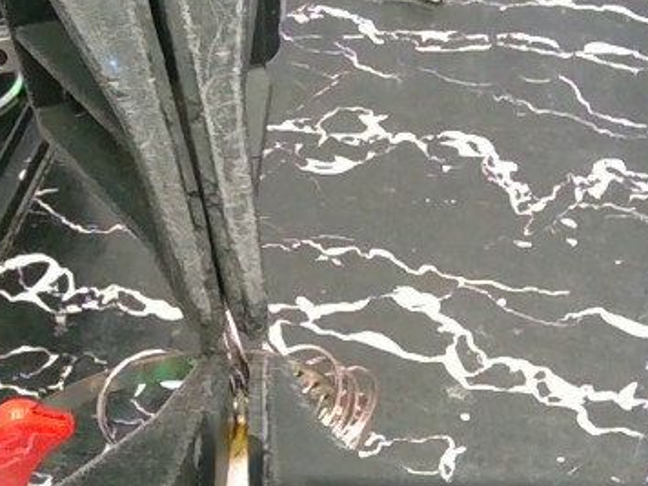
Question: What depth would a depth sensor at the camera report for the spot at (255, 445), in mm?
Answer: approximately 96 mm

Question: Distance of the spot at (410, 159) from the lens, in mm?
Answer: approximately 406 mm

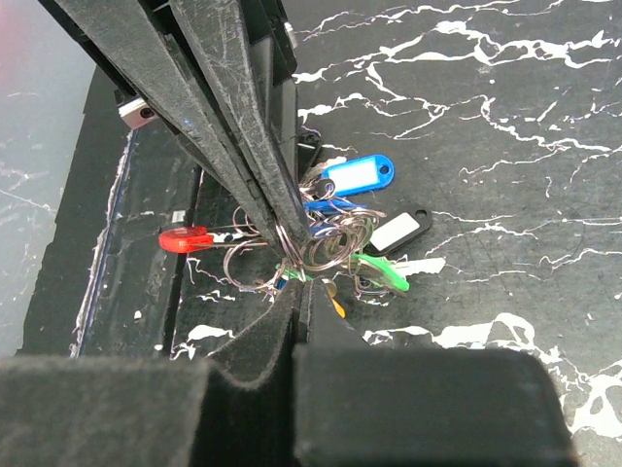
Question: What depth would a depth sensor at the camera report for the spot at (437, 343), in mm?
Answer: approximately 227 mm

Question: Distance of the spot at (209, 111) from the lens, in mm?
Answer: approximately 127 mm

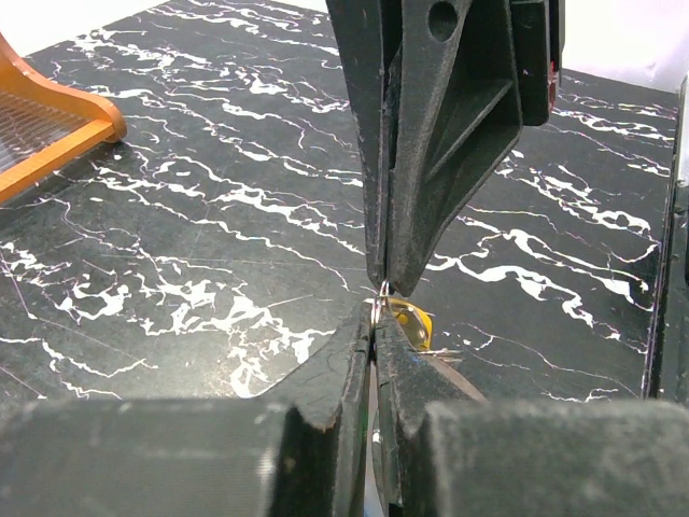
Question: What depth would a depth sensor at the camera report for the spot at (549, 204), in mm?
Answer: approximately 377 mm

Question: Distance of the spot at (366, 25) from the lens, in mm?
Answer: approximately 132 mm

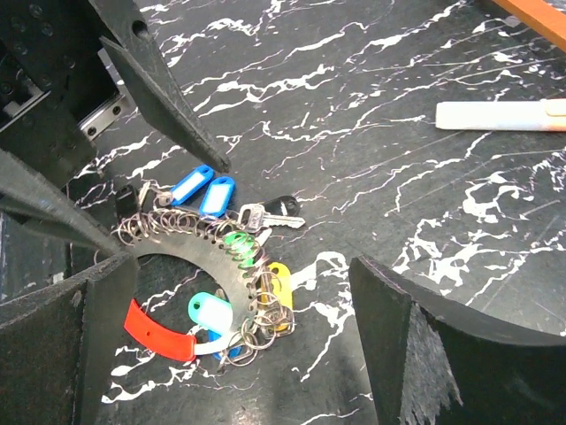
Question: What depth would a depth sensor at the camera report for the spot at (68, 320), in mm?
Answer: approximately 92 mm

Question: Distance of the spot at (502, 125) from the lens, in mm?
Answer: approximately 299 mm

